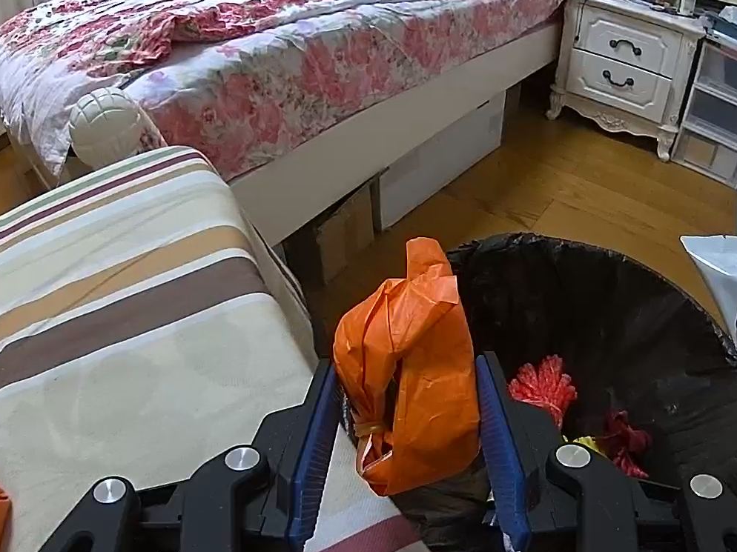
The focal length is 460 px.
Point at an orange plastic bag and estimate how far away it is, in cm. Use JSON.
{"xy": [409, 324], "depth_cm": 11.3}
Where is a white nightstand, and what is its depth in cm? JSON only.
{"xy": [628, 57], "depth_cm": 138.8}
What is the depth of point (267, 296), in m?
0.21
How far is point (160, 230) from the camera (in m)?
0.24
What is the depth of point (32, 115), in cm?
45.2
